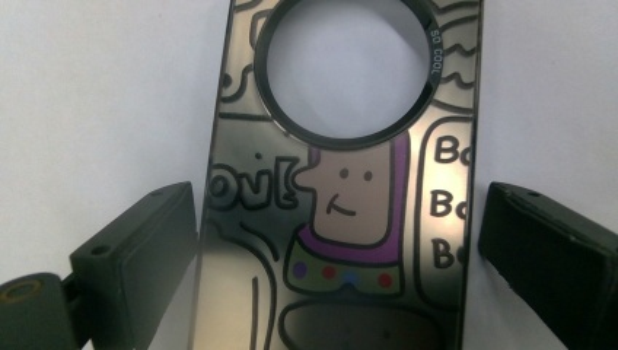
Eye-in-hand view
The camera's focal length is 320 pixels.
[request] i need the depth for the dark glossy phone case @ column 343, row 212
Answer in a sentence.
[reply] The z-distance from the camera to the dark glossy phone case @ column 343, row 212 is 9.3 cm.
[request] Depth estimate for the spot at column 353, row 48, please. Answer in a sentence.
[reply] Seen from the camera, the spot at column 353, row 48 lies at a depth of 10.5 cm.
